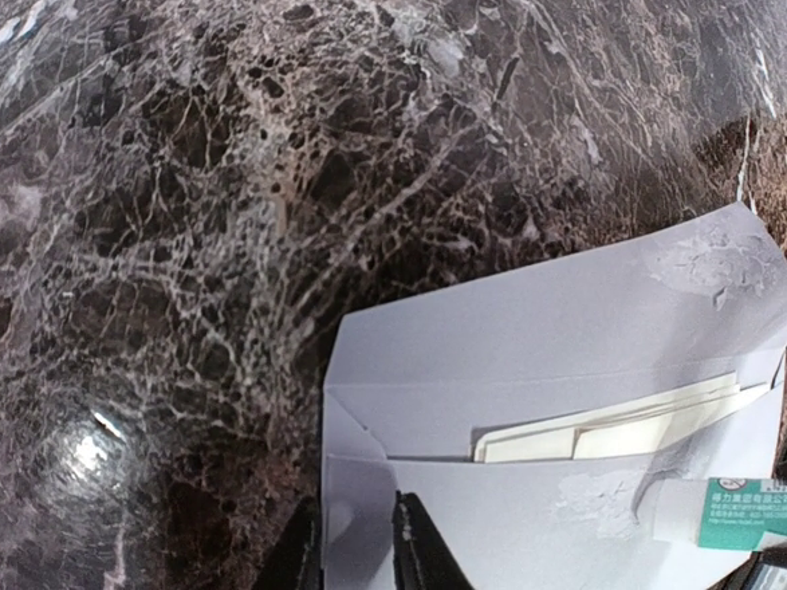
Question: To get closer to the envelope at column 677, row 307, which way should the gripper slide sideways in the camera's view, right or left?
Answer: Right

Question: If only the gripper can be moved, which way, right or left, should it go in the camera image to line up with the envelope at column 677, row 307?
Answer: Right

Question: Compared with the left side of the image, does the right side show less or more of the white-and-green glue tube at column 716, row 512?
Answer: More

